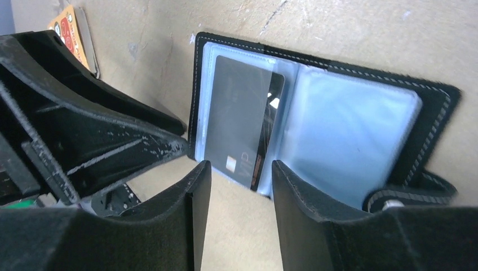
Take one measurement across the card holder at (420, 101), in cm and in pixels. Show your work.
True size ≈ 15.6 cm
Opposite edges: (191, 104), (429, 156)
Size in pixels = √((429 - 191)² + (156 - 104)²) = 244 px
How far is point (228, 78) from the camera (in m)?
0.166
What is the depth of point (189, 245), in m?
0.090
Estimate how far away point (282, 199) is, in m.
0.113
